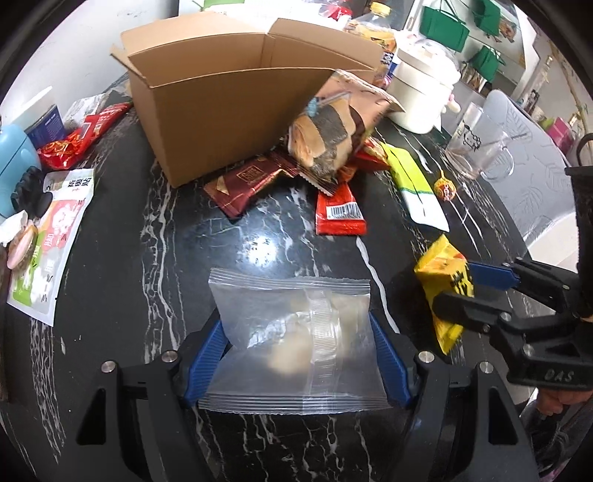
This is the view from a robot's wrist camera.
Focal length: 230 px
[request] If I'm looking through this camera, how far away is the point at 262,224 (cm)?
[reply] 15.8cm
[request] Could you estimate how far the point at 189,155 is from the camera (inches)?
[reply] 5.7in
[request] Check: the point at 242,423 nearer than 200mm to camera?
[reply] Yes
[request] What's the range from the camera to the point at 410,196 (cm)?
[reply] 19.3cm
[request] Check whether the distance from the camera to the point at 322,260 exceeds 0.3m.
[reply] No
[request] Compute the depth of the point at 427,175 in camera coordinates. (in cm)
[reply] 24.0cm
